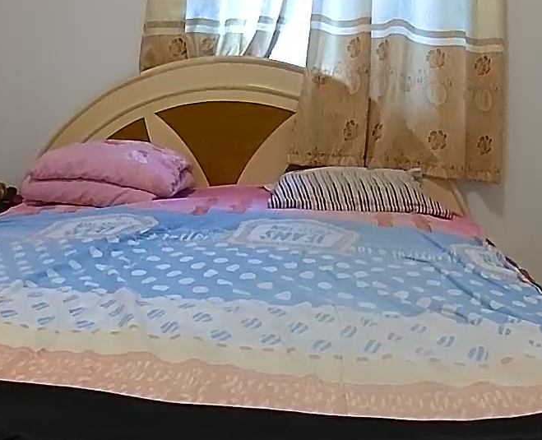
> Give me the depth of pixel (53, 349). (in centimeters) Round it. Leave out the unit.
61
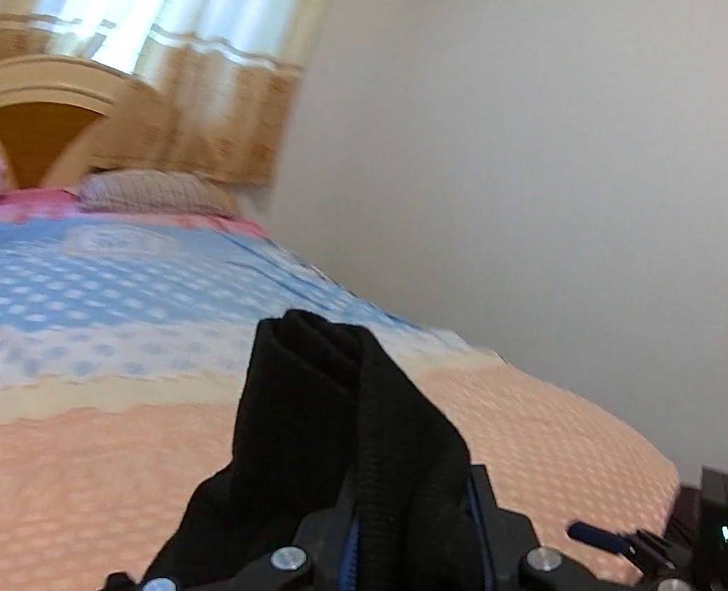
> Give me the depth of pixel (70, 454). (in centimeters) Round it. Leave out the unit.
32
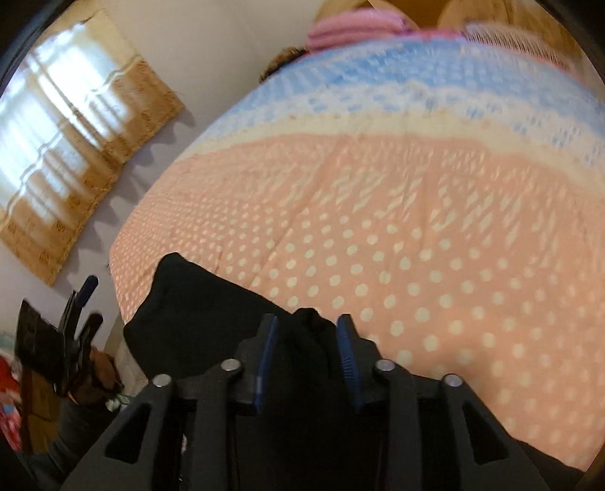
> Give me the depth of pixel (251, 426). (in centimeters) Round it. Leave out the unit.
12
